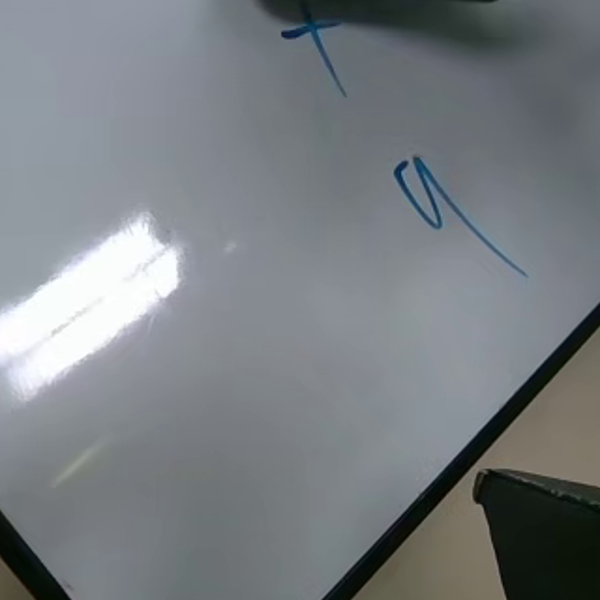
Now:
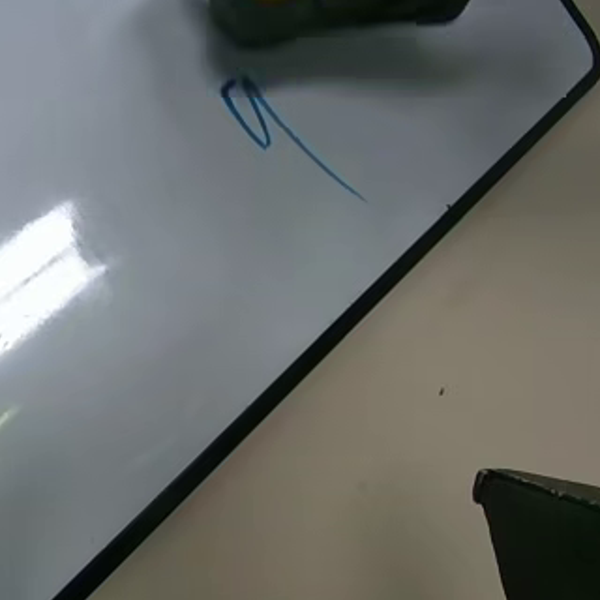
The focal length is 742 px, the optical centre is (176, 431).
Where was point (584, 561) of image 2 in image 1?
on the gripper
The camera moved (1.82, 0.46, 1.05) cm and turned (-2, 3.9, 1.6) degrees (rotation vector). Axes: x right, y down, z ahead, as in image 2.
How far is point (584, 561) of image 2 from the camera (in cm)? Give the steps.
Same point in image 1: it moves with the camera, so can't triangulate
Depth by eye ≈ 7.8 cm
